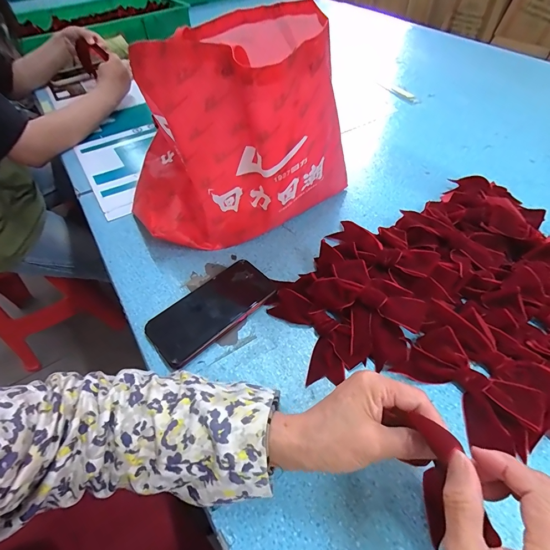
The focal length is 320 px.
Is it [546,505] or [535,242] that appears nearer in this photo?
[546,505]

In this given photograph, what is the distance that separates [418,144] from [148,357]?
607 mm

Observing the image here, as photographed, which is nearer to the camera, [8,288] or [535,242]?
[535,242]

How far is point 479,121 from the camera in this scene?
0.68 meters

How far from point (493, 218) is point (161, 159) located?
48.1 centimetres

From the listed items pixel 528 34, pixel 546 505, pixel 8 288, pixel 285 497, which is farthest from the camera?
pixel 528 34

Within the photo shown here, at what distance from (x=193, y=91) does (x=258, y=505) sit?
0.40 m

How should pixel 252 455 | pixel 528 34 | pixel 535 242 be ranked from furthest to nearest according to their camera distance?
pixel 528 34 → pixel 535 242 → pixel 252 455

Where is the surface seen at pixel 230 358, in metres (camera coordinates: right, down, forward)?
(-0.050, 0.096, 0.361)

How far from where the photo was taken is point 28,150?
0.63 m

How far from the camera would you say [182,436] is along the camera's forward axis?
262 millimetres

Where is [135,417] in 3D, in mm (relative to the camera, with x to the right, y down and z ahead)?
(-118, 121, 269)

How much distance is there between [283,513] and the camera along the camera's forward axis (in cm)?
27.1

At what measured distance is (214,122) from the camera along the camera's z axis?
1.111 ft

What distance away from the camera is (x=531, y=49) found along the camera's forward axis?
5.745ft

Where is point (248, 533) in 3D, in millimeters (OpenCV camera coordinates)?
(-22, 214, 263)

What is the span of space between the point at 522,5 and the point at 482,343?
2.34 metres

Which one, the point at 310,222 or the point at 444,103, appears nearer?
the point at 310,222

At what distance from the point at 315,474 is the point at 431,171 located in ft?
1.73

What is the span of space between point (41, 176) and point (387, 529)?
0.91m

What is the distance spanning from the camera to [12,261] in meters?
0.74

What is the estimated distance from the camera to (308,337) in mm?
372

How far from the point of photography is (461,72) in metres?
0.85
